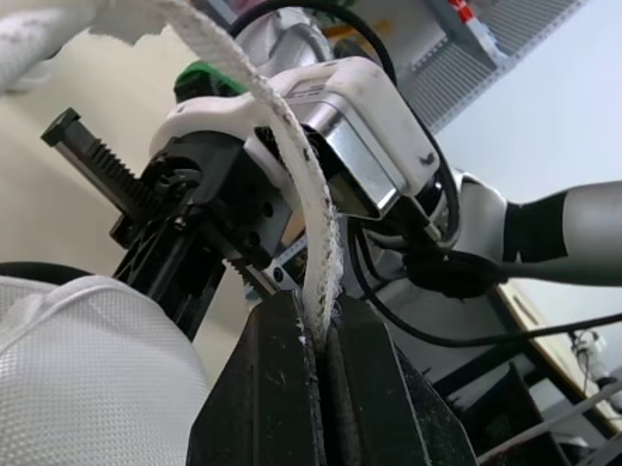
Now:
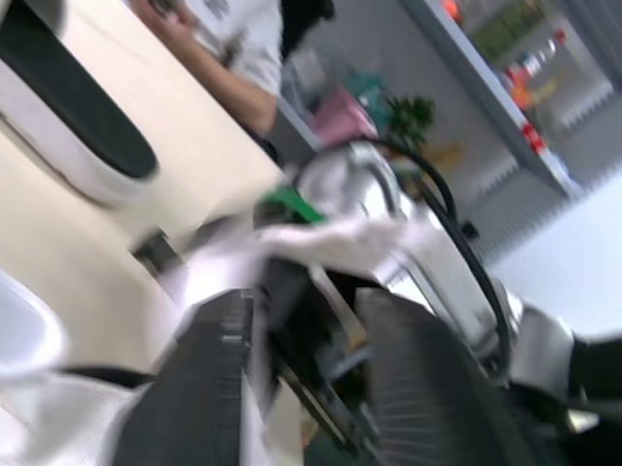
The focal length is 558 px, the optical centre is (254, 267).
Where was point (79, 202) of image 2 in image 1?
out of view
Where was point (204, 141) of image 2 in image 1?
hidden
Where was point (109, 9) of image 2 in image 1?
out of view
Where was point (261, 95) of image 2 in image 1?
out of view
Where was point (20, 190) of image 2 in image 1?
out of view
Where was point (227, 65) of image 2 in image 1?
out of view
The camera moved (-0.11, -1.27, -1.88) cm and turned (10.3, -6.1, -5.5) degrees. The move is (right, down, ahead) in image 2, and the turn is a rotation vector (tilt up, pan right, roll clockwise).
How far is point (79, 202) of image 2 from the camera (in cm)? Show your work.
Match in image 1: out of view, so can't triangulate
Depth by eye ≈ 31.7 cm
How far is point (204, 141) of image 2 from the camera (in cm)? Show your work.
Match in image 1: hidden, so can't triangulate
Depth by eye ≈ 57.5 cm
